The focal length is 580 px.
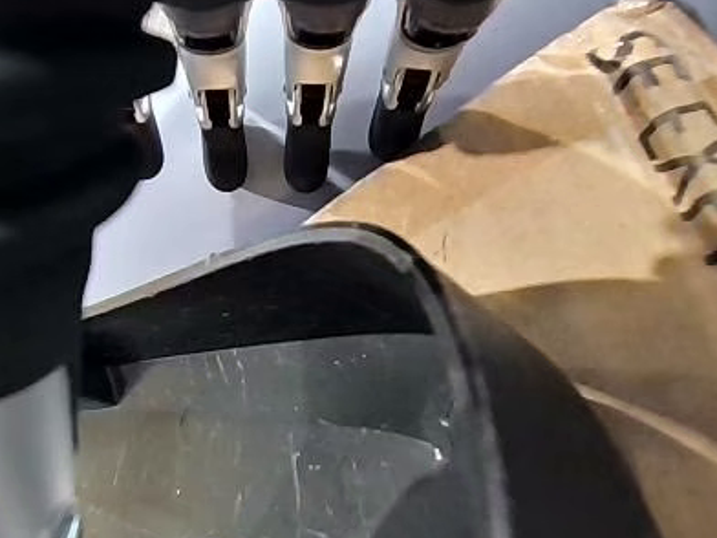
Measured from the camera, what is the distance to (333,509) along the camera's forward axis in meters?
0.14

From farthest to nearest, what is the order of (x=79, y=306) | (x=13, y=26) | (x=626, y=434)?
(x=626, y=434) → (x=79, y=306) → (x=13, y=26)

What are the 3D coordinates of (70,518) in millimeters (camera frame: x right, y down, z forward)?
(-42, 37, 81)

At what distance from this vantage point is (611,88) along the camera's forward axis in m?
0.13

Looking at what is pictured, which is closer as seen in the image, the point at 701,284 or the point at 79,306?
the point at 79,306

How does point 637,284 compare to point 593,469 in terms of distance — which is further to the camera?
point 637,284

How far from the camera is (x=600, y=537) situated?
0.07 meters

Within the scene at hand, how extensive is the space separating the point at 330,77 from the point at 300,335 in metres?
0.06

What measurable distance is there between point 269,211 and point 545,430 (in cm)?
13.4

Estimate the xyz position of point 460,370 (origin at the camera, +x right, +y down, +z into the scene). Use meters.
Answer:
(0.011, 0.012, 0.068)

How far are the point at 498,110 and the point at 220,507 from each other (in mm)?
135

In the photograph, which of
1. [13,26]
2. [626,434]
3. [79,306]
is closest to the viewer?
[13,26]

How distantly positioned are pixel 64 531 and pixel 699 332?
11.1 cm

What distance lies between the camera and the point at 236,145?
0.16 m

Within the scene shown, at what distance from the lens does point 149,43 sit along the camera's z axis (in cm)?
5.9

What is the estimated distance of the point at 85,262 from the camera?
63mm

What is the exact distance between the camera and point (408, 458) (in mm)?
123

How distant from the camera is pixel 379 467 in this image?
12.8 cm

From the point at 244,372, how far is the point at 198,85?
0.08 meters

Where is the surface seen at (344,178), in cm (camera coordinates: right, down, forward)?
(-0.4, -2.8, 17.6)

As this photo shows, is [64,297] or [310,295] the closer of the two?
[64,297]

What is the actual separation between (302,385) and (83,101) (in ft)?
0.36

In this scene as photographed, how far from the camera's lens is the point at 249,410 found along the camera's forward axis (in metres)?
0.17
